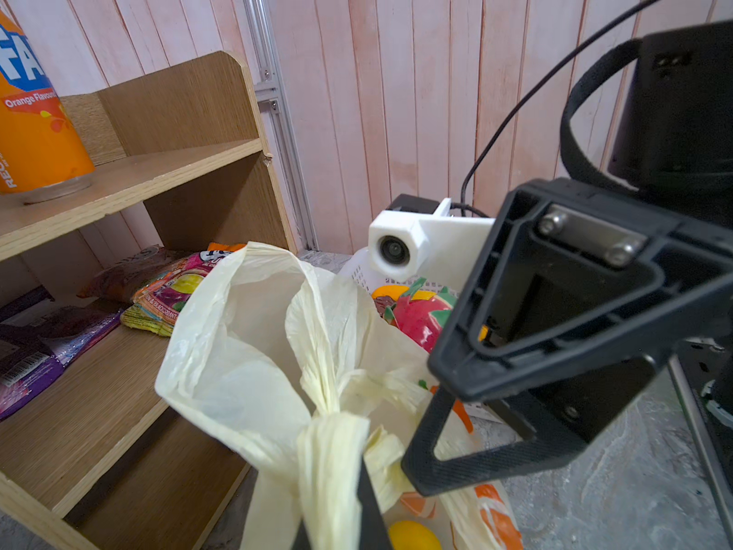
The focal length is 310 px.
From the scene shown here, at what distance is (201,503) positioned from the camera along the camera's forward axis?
31.7cm

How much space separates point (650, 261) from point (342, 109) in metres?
0.722

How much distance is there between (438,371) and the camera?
0.281 feet

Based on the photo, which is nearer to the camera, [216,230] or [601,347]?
[601,347]

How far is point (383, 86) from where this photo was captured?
66.1 centimetres

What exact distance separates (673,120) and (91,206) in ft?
1.040

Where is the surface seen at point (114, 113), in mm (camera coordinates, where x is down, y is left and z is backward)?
(-203, 340, -391)

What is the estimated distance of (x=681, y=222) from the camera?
0.368 ft

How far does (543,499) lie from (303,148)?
782 millimetres

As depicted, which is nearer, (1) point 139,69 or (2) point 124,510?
(2) point 124,510

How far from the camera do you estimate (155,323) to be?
0.316 metres

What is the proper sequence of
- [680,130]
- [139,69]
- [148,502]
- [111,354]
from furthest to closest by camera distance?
[139,69] > [148,502] > [111,354] > [680,130]

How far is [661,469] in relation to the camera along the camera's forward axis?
331 mm

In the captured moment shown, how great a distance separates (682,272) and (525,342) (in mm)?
49

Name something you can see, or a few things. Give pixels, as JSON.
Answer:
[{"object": "knot", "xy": [327, 409]}, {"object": "yellow toy fruit", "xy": [413, 535]}]

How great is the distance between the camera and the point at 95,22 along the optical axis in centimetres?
43.5

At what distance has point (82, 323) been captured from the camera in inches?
12.56

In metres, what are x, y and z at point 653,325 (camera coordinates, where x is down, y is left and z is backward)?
(0.013, -0.075, -0.088)
